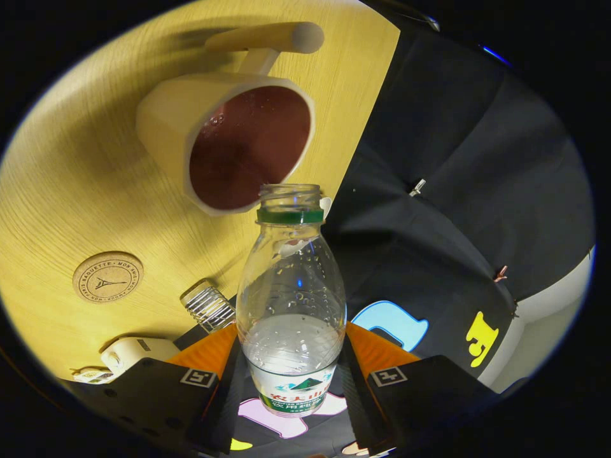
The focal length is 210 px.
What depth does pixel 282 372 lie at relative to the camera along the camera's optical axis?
0.288ft

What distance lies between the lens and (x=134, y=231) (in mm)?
165

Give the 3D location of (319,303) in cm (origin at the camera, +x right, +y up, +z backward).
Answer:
(0.7, -4.1, -9.4)

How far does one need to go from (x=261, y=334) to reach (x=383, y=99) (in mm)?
961

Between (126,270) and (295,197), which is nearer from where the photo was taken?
(295,197)

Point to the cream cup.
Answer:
(230, 137)

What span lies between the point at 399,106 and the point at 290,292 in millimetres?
917

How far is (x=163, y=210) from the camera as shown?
0.609 feet

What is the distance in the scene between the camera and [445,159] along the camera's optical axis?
0.680 metres

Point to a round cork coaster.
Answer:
(107, 277)

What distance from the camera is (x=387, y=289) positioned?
68.3cm

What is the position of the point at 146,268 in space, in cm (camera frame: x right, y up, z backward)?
(-20.9, -5.7, -21.2)

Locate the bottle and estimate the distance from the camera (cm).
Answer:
(290, 305), 9.2 cm

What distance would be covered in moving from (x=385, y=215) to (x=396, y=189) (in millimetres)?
167

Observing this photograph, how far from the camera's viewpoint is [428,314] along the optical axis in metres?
0.645

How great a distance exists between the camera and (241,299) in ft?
0.328

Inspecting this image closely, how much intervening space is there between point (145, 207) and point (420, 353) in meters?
0.903

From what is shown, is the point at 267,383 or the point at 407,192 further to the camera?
the point at 407,192

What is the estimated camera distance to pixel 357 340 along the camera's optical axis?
0.342ft
